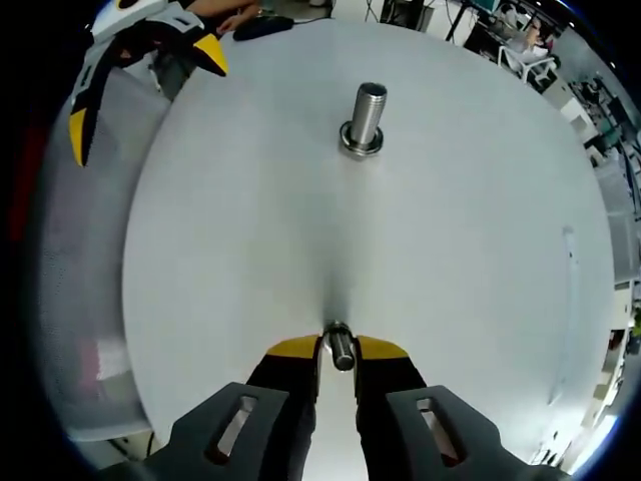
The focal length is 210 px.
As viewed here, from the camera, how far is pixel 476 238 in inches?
6.08

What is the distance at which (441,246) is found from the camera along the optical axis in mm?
152

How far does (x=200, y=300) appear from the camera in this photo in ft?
0.458

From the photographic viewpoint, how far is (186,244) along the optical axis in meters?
0.148

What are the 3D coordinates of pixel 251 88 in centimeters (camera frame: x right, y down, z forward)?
(-8.7, -17.8, 18.2)

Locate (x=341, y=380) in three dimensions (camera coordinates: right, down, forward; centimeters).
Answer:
(0.9, 9.8, 13.1)

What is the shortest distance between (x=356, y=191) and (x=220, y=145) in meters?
0.133

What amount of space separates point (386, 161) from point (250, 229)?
0.122 meters

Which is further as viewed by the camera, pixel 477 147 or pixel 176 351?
pixel 477 147

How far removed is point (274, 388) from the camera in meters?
0.062

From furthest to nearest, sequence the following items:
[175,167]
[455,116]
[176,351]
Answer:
[455,116], [175,167], [176,351]

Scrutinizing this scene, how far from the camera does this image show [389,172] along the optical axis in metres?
0.163

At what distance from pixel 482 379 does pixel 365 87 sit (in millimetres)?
256

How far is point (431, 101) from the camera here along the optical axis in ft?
0.608

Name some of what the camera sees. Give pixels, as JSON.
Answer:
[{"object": "small bolt", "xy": [341, 346]}]

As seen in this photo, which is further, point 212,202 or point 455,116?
point 455,116

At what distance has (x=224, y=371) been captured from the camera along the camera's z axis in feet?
0.424

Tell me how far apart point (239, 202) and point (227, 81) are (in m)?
0.186
